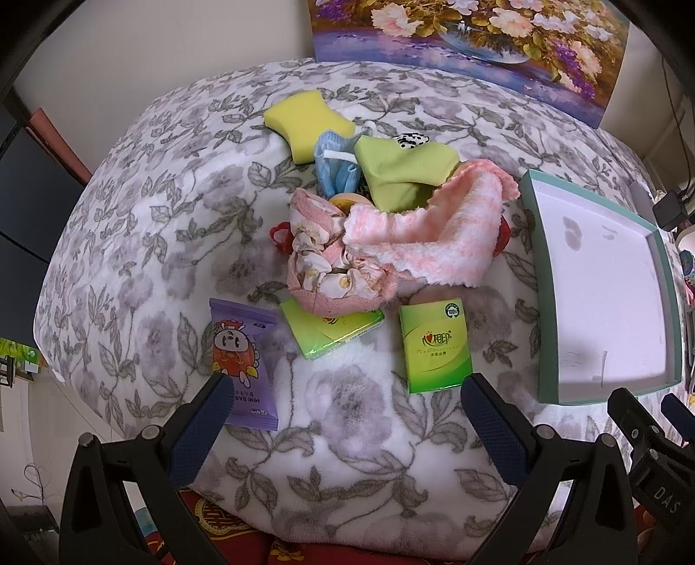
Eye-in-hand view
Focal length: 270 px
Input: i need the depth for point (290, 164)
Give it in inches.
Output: 10.7in, roughly.
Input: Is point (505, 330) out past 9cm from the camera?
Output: Yes
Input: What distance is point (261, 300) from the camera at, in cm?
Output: It's roughly 22.5cm from the lens.
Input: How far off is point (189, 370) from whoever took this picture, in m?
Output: Looks like 0.211m.
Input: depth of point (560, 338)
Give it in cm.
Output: The depth is 18.5cm.
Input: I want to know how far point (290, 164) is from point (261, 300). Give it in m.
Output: roughly 0.161m
